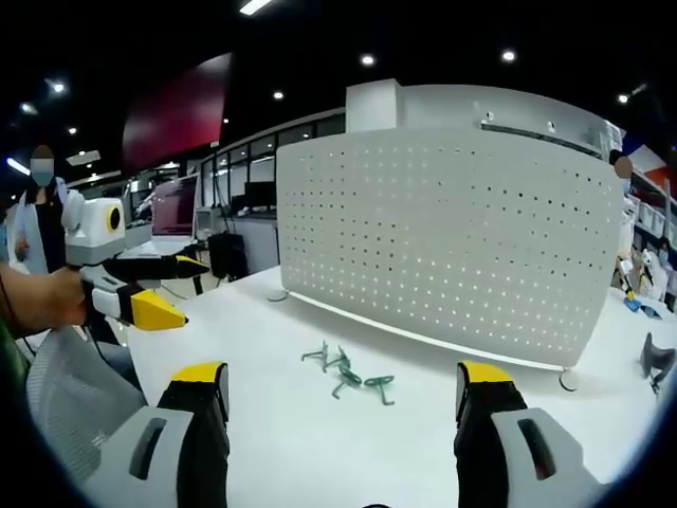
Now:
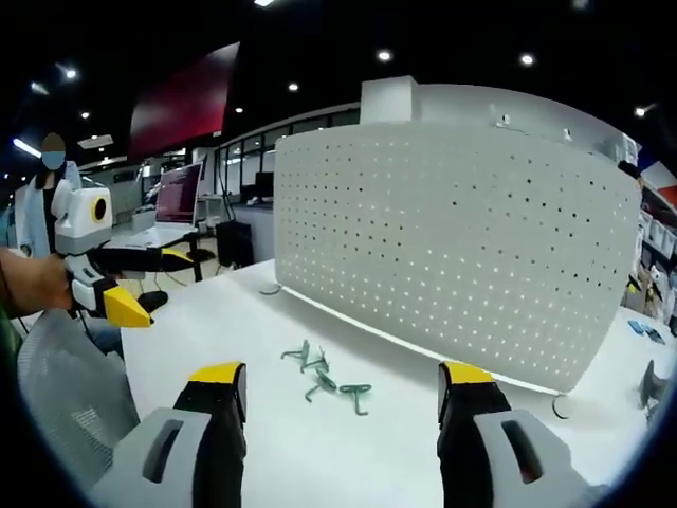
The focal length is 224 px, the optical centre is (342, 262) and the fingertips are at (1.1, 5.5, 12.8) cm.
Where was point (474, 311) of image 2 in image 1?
[479, 299]
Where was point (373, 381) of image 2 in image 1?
[395, 373]
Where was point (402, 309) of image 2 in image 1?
[412, 304]
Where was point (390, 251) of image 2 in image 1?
[395, 250]
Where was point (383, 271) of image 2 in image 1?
[391, 270]
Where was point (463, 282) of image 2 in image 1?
[467, 273]
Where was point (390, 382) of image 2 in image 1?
[411, 373]
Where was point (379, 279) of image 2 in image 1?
[388, 278]
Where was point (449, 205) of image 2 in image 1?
[447, 204]
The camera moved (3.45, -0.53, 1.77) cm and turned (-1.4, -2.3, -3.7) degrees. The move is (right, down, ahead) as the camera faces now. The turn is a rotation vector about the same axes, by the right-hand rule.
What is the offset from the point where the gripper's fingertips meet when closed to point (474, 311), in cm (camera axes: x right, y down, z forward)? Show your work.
Match in image 1: (479, 299)
Lens distortion: too large to triangulate
Depth by eye ≈ 28.3 cm
Right of the camera ≈ 19.5 cm
Down from the camera ≈ 7.3 cm
From the fingertips = (right, down, depth) − fingertips = (19.5, 7.3, 28.3) − (1.1, 5.5, 12.8) = (18.4, 1.8, 15.5) cm
Would closing now pinch that exact spot? no
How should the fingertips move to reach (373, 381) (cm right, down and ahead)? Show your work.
Match in image 1: (395, 373)
Lens distortion: too large to triangulate
Depth by eye ≈ 29.3 cm
Right of the camera ≈ 4.6 cm
Down from the camera ≈ 17.5 cm
From the fingertips = (right, down, depth) − fingertips = (4.6, 17.5, 29.3) − (1.1, 5.5, 12.8) = (3.5, 12.0, 16.5) cm
Would closing now pinch that exact spot? no
